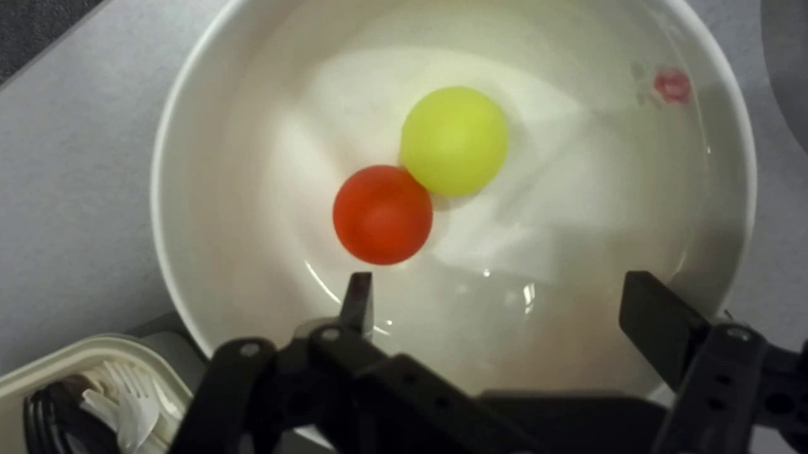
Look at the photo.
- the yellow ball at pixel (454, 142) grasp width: 41 mm
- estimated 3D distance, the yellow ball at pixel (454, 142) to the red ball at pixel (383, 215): 38 mm
